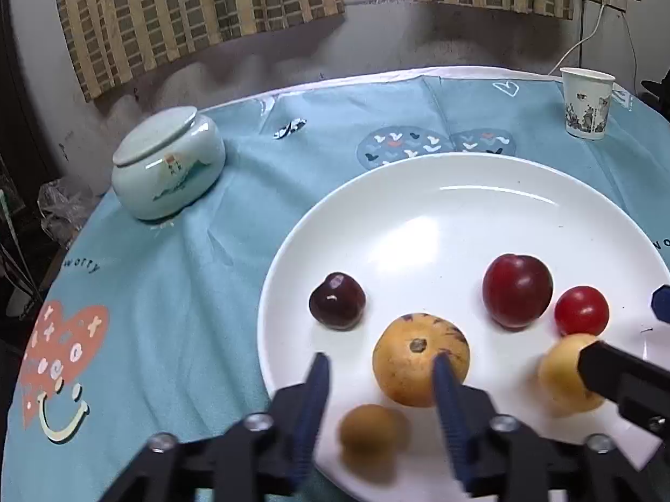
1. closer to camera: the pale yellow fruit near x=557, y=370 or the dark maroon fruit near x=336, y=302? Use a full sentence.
Between the pale yellow fruit near x=557, y=370 and the dark maroon fruit near x=336, y=302, the one that comes first in depth is the pale yellow fruit.
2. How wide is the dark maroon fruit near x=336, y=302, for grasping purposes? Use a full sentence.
The breadth of the dark maroon fruit near x=336, y=302 is about 2.9 centimeters.
